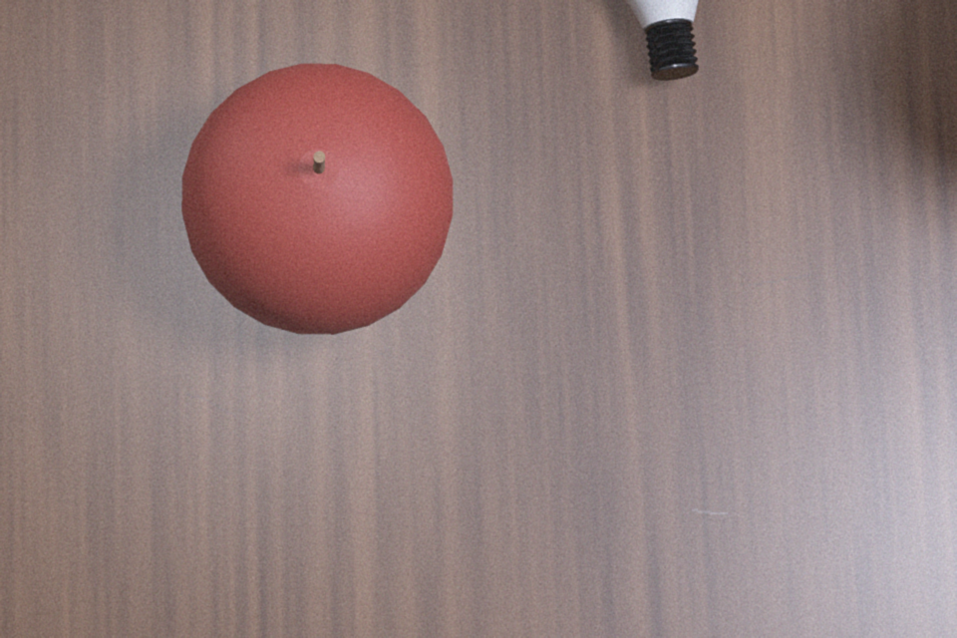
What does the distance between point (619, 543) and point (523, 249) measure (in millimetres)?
74

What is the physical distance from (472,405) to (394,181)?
0.230 feet

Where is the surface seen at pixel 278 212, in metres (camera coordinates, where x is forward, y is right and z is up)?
(0.555, -0.043, 0.023)

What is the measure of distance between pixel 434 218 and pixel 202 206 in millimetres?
51

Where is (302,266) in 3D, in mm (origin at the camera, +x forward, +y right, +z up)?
(557, -38, 11)

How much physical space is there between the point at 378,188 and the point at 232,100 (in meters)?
0.041

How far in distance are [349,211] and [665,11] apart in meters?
0.103

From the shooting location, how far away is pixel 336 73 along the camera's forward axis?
57.0cm

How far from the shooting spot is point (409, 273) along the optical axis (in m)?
0.569

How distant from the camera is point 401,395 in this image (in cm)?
60.5

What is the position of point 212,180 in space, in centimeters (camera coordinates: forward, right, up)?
(56.2, -5.8, 3.0)

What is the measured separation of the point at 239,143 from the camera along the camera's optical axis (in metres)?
0.560

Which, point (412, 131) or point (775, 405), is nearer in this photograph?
point (412, 131)

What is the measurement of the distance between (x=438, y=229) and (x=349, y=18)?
0.076 m

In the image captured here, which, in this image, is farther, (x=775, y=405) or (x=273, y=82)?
(x=775, y=405)

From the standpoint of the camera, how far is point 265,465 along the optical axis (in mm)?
600

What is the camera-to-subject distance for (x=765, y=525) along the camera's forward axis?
60.5cm

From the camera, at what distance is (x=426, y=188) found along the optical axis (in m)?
0.566

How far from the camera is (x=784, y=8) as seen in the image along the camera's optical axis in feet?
2.066

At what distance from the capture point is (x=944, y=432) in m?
0.612

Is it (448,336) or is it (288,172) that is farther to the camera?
(448,336)
